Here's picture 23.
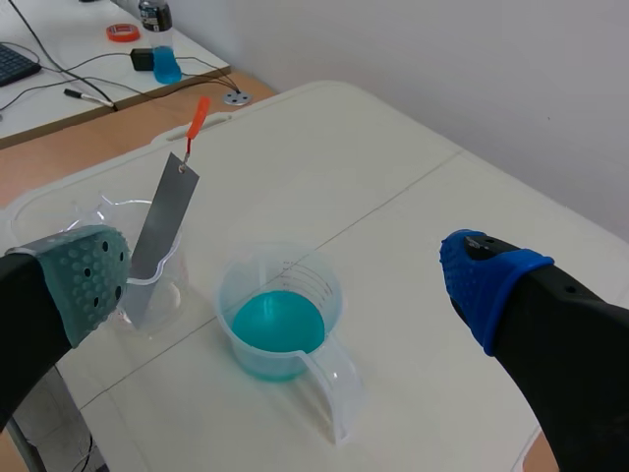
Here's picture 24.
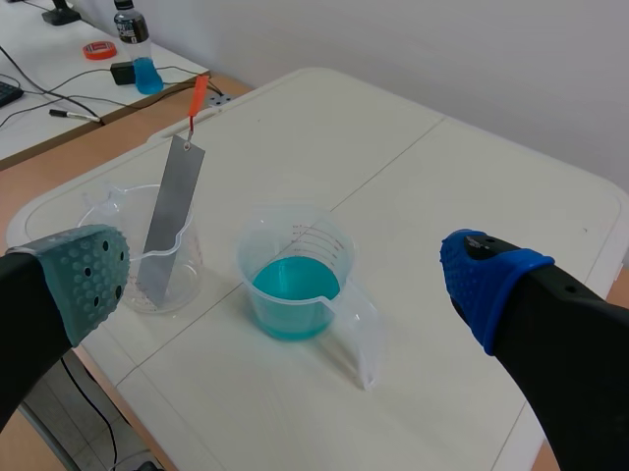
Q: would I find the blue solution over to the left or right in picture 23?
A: Left.
